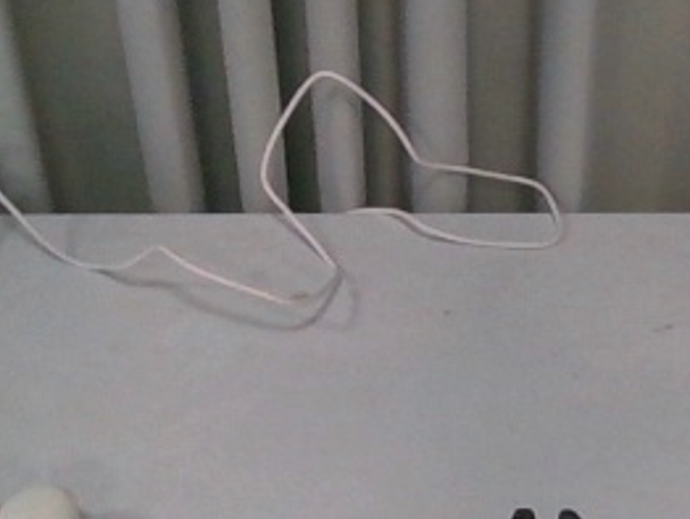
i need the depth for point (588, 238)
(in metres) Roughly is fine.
Around 0.57 m.
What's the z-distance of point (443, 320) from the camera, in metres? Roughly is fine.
Close to 0.50 m.
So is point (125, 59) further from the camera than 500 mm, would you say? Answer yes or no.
yes
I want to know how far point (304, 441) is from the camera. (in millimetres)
Approximately 431 mm.
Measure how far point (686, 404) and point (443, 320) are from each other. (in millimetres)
About 124 mm, straight-line.
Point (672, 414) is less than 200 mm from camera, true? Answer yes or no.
no
